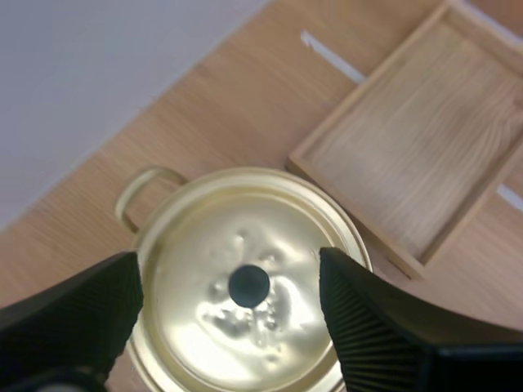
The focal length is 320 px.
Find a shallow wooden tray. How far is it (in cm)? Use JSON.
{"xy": [413, 153], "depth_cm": 31.2}
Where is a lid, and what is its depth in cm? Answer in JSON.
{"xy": [231, 318], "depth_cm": 20.4}
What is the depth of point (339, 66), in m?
0.344
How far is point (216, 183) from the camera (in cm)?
22.7
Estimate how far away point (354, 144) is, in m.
0.312
